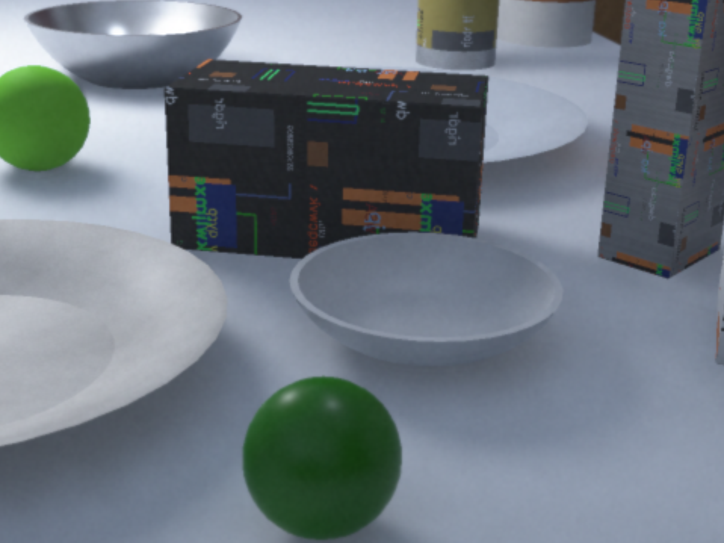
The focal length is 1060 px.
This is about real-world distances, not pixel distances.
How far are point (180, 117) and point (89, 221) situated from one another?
8.7cm

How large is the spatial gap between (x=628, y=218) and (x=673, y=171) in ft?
0.103

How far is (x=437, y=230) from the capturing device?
456 mm

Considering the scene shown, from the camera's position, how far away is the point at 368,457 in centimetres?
26.9

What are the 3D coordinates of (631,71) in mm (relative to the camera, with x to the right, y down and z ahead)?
(113, -84, 444)

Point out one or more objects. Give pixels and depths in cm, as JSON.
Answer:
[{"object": "ball", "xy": [35, 118], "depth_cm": 54.6}, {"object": "bowl", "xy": [133, 52], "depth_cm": 71.7}]

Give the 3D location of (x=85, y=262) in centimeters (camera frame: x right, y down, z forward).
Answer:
(-11.1, -0.4, 42.9)

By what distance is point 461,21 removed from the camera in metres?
0.835

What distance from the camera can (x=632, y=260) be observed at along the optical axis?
1.540 ft

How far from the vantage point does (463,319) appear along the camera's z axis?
0.408 metres

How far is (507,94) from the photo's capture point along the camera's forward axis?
2.336 feet

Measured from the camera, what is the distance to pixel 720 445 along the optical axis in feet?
1.104

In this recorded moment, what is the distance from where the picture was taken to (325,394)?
0.902 feet
